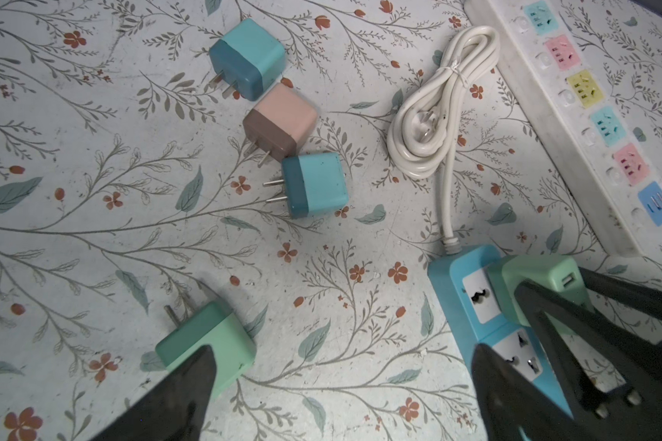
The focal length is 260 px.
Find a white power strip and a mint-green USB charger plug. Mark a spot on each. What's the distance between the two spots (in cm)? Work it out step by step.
White power strip: pixel (630, 208), depth ~ 24.5 cm
Mint-green USB charger plug: pixel (213, 328), depth ~ 16.0 cm
Offset in the image plane ~ 36.0 cm
Depth offset = 24.5 - 16.0 = 8.5 cm
Distance = sqrt(offset in the image plane**2 + depth offset**2) = sqrt(36.0**2 + 8.5**2) = 37.0 cm
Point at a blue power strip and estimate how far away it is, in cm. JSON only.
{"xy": [458, 278], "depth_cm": 19.4}
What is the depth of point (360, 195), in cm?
22.6
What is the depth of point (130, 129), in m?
0.198
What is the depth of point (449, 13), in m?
0.289
